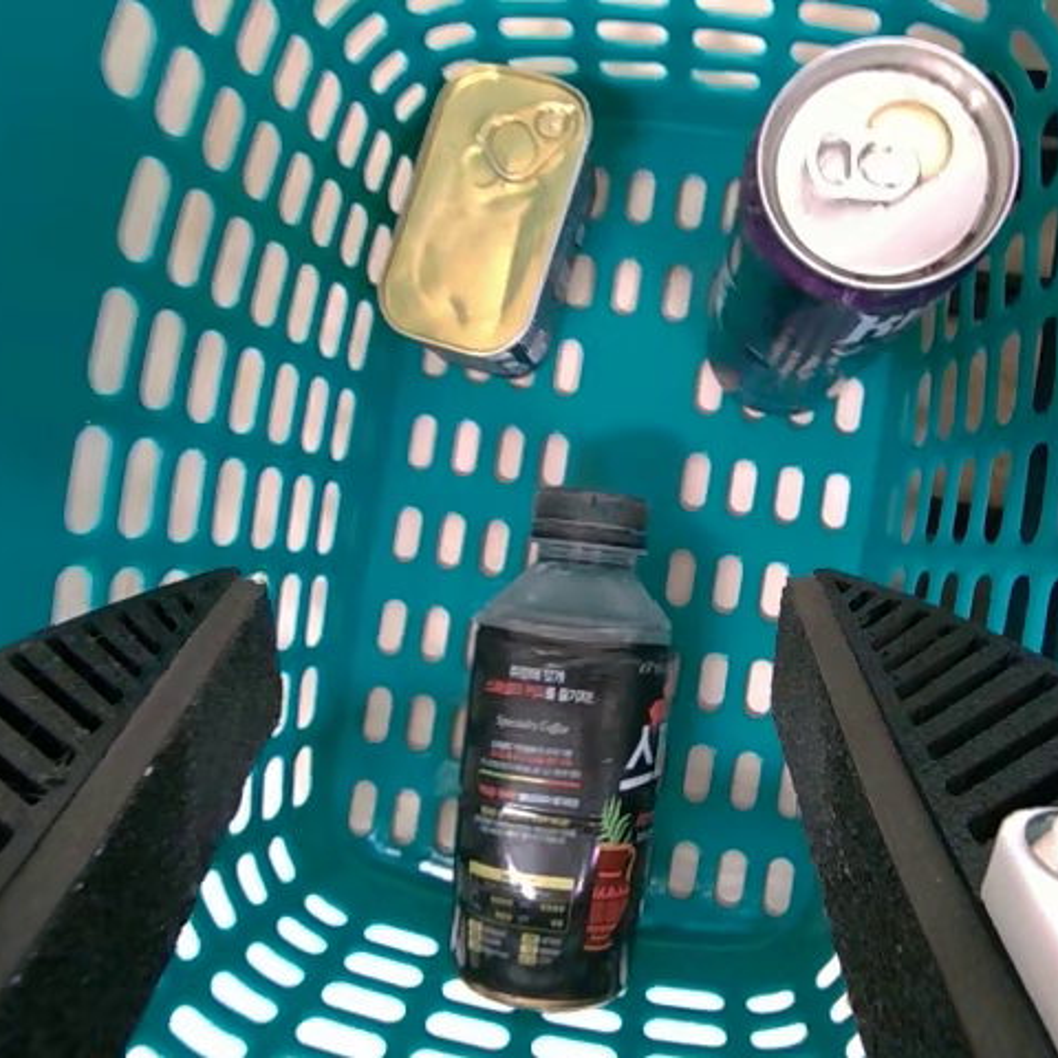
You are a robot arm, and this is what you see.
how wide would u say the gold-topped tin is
6.0 centimetres
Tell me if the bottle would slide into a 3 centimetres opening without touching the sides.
No
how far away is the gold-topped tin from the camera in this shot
29.3 centimetres
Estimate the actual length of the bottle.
16.0 centimetres
